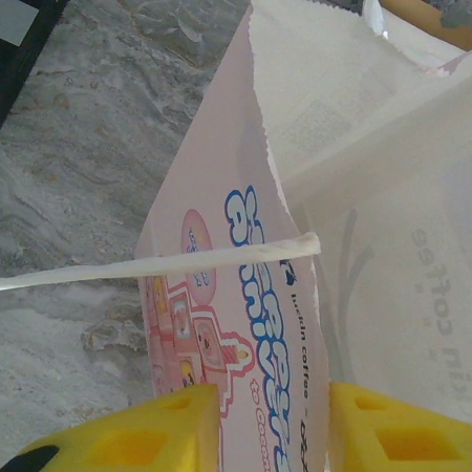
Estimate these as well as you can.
How far to the left or right of where the gripper is pointing is the white paper bag near [429, 262]?
1) 3.0 in left
2) 3.0 in right
=> 2)
Camera distance of the white paper bag near [429, 262]?
1) 7.7 in
2) 13.0 in
3) 4.6 in
=> 1)
